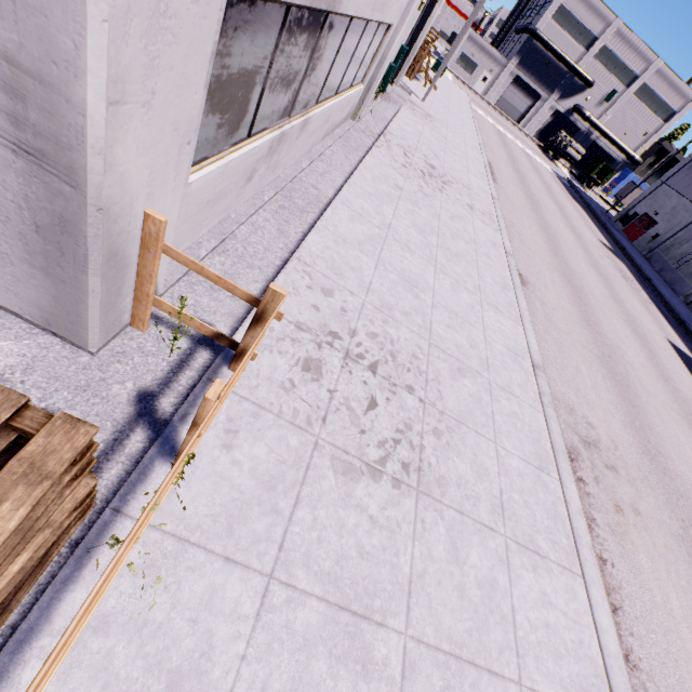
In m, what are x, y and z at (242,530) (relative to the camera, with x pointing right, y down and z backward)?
(-0.80, 1.43, -2.68)

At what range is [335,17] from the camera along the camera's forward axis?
16.4 feet

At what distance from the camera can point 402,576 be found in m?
3.10

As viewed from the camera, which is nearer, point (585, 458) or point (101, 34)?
point (101, 34)

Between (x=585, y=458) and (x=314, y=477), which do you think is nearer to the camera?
(x=314, y=477)

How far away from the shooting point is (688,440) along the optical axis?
31.8 ft

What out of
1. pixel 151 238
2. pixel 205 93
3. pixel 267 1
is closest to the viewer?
pixel 151 238

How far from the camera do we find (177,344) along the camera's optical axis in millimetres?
3492

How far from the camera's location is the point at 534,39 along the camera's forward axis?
47.8m

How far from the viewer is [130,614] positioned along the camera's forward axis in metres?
2.12

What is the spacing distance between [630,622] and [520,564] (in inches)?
89.3

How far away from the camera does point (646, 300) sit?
19984 mm

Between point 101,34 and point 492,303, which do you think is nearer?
point 101,34

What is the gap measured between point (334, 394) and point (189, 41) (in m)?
3.11

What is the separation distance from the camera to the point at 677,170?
110 ft

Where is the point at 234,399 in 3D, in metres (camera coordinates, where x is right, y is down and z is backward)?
(-1.06, 0.51, -3.29)

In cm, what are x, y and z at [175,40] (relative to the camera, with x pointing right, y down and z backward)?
(-91, -163, -185)

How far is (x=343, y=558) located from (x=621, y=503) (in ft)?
19.3

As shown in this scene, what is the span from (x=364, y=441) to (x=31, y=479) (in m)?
2.84

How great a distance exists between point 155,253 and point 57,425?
161 centimetres

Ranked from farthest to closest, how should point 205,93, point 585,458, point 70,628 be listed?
point 585,458 > point 205,93 > point 70,628

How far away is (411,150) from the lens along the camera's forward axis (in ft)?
39.6

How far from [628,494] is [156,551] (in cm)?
779
